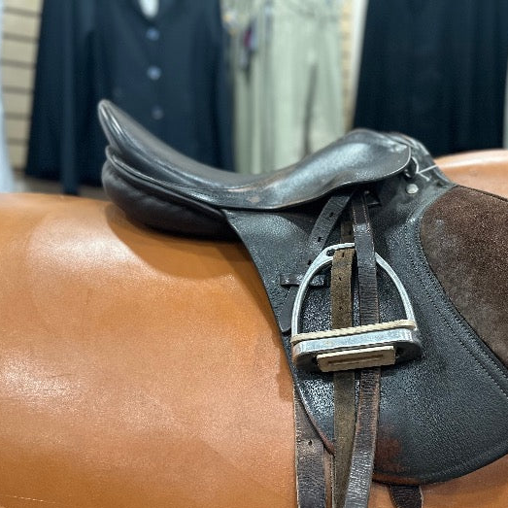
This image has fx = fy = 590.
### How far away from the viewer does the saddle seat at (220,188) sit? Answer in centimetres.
approx. 70.7 cm

